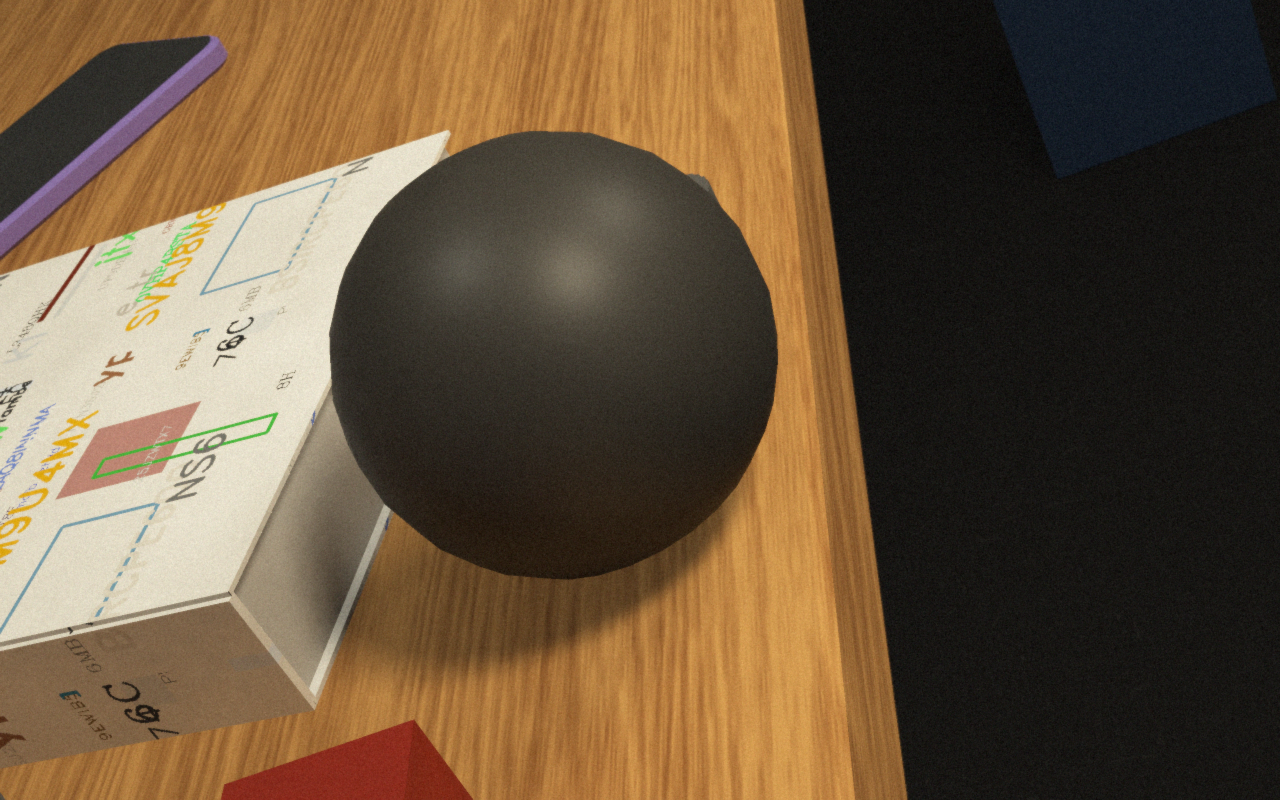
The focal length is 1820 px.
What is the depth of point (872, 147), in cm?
219.9
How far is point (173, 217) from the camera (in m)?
0.478
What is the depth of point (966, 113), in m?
2.165
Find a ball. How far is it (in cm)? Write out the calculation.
Position in the image: (553, 354)
Edge pixels: (353, 455), (752, 255)
Apparent span = √((752 - 353)² + (455 - 255)²) = 446 px
Physical span ≈ 6.4 cm
Distance from the camera = focal length · physical span / apparent span = 1820 · 6.4 / 446 = 26.1 cm
